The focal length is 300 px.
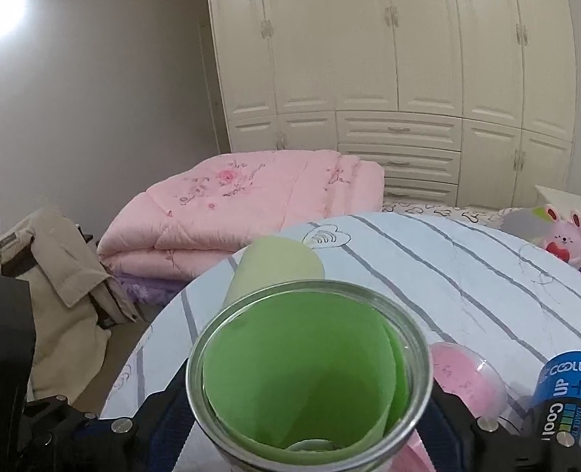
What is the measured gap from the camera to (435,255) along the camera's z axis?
0.334 meters

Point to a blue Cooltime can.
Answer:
(574, 401)

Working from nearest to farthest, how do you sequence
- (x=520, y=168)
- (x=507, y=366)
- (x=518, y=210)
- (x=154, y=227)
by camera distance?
(x=507, y=366)
(x=154, y=227)
(x=518, y=210)
(x=520, y=168)

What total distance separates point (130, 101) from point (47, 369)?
2.553 m

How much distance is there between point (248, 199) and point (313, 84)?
1.202 metres

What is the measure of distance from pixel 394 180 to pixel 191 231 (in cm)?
145.8

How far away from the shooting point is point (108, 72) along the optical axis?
2.031m

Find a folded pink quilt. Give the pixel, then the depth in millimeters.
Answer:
(238, 213), 921 millimeters

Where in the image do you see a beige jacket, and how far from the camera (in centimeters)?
(46,282), 55.3 centimeters

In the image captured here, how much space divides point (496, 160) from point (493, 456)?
203.1cm

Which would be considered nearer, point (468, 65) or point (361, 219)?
point (361, 219)

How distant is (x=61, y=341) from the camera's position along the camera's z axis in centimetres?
56.6

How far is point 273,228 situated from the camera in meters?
0.854

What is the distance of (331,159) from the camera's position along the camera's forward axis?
140.6 cm

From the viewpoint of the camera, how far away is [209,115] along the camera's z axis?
11.041 feet

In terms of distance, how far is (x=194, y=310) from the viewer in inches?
11.95

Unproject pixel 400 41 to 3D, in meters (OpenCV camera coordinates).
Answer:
(0.622, -1.193, 1.467)

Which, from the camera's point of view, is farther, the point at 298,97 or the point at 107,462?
the point at 298,97

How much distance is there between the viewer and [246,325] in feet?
0.344

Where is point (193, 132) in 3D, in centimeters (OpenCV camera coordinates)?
(-106.7, -117.8, 314.3)
